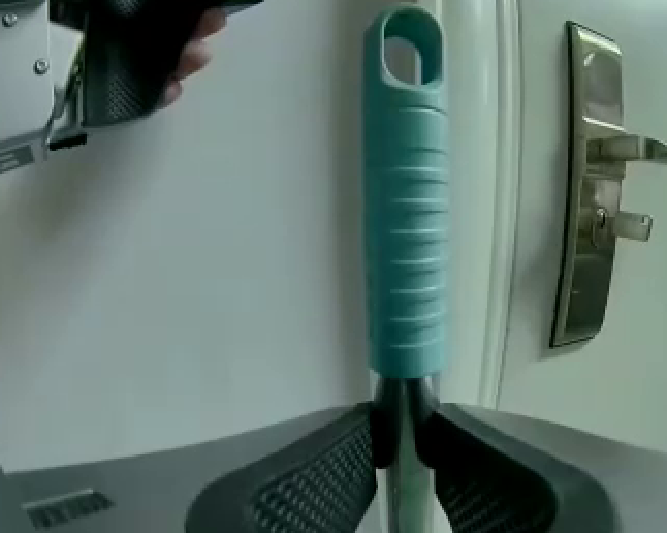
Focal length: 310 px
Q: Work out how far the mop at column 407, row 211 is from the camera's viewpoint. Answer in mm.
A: 90 mm.
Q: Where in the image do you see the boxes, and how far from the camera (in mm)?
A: Not in view.
